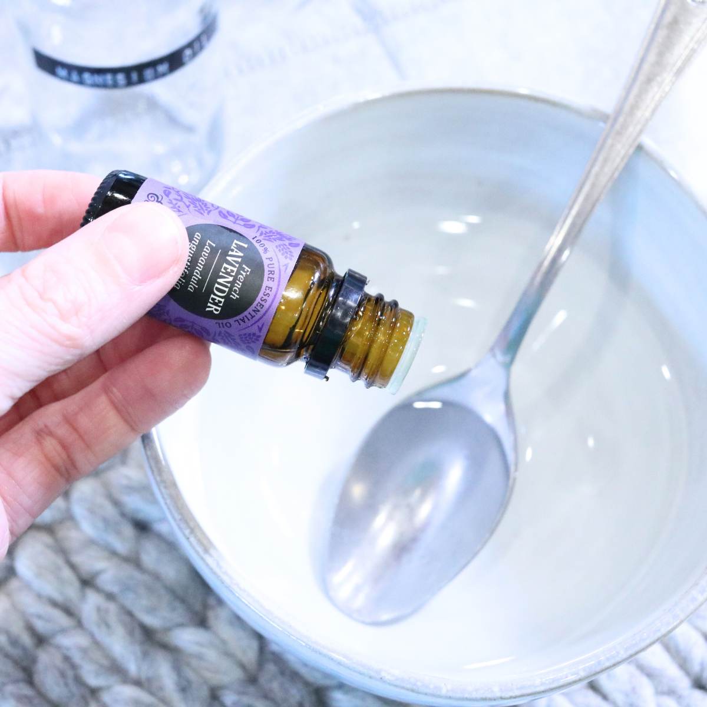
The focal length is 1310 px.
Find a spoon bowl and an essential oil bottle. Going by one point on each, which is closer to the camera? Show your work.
Spoon bowl: at (418, 502), depth ≈ 26.8 cm
Essential oil bottle: at (271, 291), depth ≈ 21.9 cm
Comparison: 21.9 < 26.8
Answer: essential oil bottle
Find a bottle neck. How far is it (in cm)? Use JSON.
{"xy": [375, 340], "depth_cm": 23.1}
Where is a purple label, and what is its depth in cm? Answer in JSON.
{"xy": [223, 272], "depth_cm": 21.8}
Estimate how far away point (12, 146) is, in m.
0.32
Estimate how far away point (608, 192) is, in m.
0.28
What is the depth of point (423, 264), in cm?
30.2
